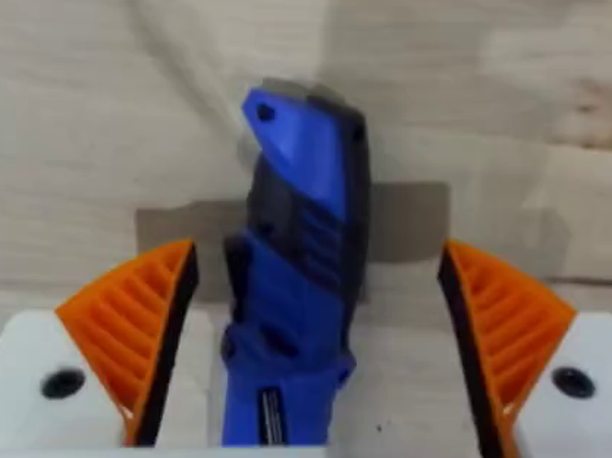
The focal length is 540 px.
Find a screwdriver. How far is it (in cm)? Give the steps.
Position in the image: (298, 284)
Endpoints: (228, 264), (362, 279)
Apparent size = √((362 - 228)² + (279 - 264)²) = 135 px
Physical size ≈ 5.4 cm
Depth = focal length × physical size / apparent size = 540 × 5.4 / 135 = 21.6 cm
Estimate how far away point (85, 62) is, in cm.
21.2
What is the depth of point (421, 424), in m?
0.275
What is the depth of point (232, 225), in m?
0.237
